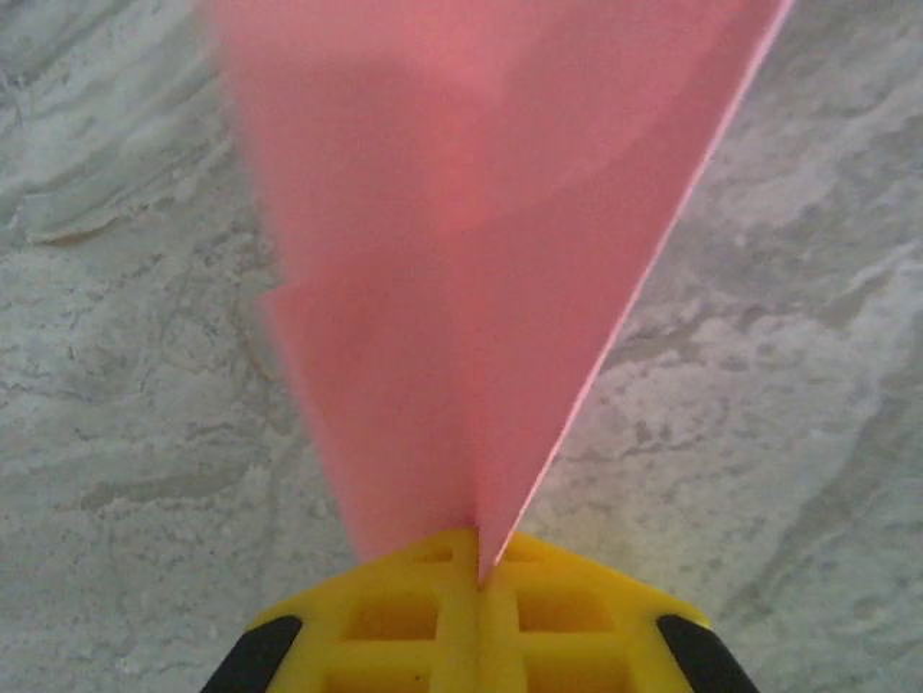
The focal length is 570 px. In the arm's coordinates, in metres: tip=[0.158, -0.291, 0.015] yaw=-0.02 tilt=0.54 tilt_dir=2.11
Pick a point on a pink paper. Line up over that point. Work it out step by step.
Pink paper: pixel (476, 166)
Going straight down, the gripper lands at: (479, 557)
Offset right in the picture ≈ 0.001 m
Offset up in the picture ≈ 0.063 m
Picture right, in the arm's axes = (cos(yaw), sin(yaw)) = (cos(-0.02), sin(-0.02)) = (1.000, -0.020)
Picture up, in the arm's axes = (-sin(yaw), cos(yaw)) = (0.020, 1.000)
Move = offset right · picture right + offset up · picture up = 0.001 · (1.000, -0.020) + 0.063 · (0.020, 1.000) = (0.002, 0.063) m
Target = tip + move = (0.158, -0.291) + (0.002, 0.063) = (0.160, -0.228) m
Distance to move = √(0.002² + 0.063²) = 0.063 m
Lined up to begin with (within 0.02 m)? 0.063 ≥ 0.02, so no
